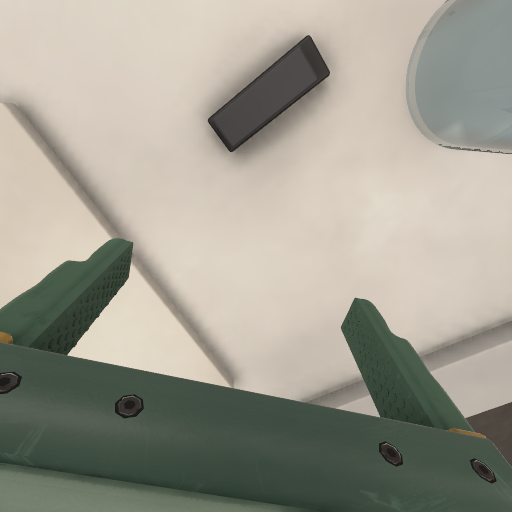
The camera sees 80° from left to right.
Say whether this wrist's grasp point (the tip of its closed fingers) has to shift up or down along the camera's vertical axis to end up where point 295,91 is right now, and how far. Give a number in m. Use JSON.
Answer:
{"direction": "up", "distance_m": 0.115}

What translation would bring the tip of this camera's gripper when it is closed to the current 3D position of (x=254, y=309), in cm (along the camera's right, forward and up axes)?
(0.5, 12.3, -3.3)

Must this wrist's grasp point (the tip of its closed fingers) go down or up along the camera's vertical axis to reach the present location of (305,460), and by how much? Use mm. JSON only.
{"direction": "down", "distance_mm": 20}

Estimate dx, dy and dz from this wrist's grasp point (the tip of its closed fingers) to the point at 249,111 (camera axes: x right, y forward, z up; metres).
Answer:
(0.002, 0.036, 0.105)

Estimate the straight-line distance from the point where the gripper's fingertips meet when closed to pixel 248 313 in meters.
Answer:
0.130

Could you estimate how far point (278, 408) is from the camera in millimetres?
62

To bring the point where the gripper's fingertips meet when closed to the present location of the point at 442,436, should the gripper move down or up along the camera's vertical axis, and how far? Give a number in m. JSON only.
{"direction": "down", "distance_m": 0.024}

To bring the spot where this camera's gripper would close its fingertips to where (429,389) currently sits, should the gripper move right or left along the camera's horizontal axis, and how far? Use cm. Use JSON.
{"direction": "right", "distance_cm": 6.4}

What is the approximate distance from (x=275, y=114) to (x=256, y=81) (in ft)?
0.070

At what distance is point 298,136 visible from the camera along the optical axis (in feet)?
0.709

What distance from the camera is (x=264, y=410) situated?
0.198 ft

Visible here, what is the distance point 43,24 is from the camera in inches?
7.38

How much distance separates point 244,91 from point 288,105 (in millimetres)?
30

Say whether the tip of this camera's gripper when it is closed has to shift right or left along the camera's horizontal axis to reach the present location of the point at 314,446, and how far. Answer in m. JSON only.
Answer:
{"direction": "right", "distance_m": 0.017}

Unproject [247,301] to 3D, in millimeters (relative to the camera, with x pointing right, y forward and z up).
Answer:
(-8, 271, -41)

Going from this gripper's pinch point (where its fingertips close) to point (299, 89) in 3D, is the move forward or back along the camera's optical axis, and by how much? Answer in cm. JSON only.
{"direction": "forward", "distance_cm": 3.1}

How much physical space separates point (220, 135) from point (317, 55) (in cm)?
7.6

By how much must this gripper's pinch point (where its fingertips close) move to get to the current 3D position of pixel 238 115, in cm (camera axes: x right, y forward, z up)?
(-0.5, 3.6, 10.3)

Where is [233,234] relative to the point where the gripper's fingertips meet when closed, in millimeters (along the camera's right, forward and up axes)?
(-12, 94, 33)

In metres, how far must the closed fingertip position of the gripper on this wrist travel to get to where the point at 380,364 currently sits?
0.069
